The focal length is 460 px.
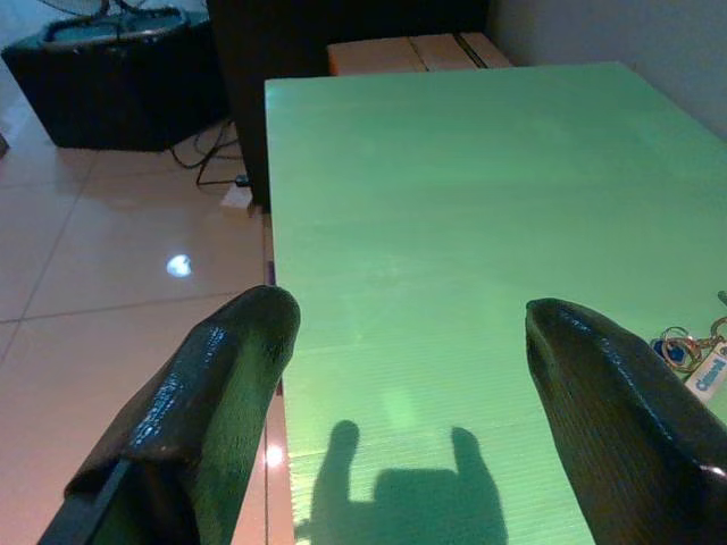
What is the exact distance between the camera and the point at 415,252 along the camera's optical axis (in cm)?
34.3

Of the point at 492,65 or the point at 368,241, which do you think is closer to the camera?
the point at 368,241

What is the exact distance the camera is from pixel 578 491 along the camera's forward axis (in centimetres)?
8.1

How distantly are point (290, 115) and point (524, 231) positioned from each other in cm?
26.5

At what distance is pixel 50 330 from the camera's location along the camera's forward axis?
912 millimetres

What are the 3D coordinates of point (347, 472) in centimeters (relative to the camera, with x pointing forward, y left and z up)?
(23.6, 1.0, -10.3)

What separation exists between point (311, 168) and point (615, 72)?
439 millimetres

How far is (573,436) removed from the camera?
0.08 m

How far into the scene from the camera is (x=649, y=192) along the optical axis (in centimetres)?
40.9

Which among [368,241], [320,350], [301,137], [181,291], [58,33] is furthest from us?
[58,33]

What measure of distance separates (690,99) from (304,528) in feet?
1.90

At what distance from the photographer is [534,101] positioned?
0.52 meters

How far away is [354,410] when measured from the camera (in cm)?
25.8

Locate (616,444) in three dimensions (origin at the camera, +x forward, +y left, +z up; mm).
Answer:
(68, -37, -25)

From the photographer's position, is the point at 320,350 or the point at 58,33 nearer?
the point at 320,350

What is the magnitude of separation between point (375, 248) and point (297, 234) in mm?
61

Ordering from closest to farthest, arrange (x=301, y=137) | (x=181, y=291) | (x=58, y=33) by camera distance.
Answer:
(x=301, y=137), (x=181, y=291), (x=58, y=33)

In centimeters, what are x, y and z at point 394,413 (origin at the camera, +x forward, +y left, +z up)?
(25.7, -1.6, -7.9)

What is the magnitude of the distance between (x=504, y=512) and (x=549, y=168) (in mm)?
313

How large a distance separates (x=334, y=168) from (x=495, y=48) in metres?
0.60

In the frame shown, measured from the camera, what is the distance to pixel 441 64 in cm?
80.7

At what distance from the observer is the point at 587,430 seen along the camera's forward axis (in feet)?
0.25
